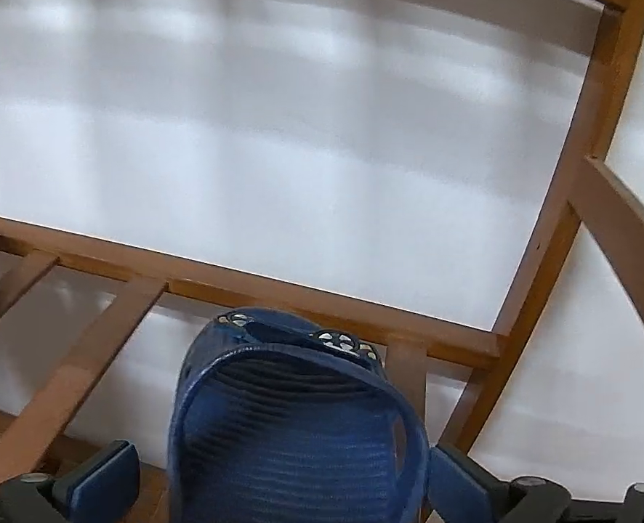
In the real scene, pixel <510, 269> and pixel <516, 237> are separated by 1.8 cm, point to point.
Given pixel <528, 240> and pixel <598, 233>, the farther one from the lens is pixel <528, 240>.
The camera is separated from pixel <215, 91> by 25.8 cm.
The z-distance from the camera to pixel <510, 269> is 27.7 cm.
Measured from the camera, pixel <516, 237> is 26.9 cm away.
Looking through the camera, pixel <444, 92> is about 24.1 cm away.
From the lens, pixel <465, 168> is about 25.7 cm away.
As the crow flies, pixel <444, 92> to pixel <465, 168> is 3.9 cm.
